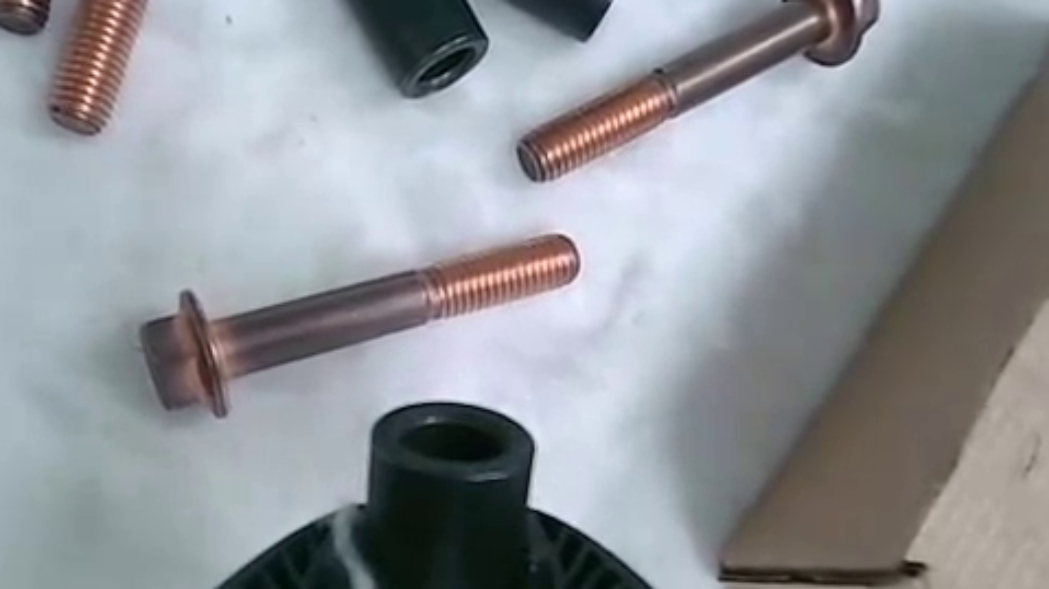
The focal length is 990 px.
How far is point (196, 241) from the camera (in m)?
0.168
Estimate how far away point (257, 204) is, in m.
0.172
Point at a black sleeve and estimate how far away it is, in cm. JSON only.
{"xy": [450, 504], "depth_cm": 10.9}
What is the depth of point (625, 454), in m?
0.179
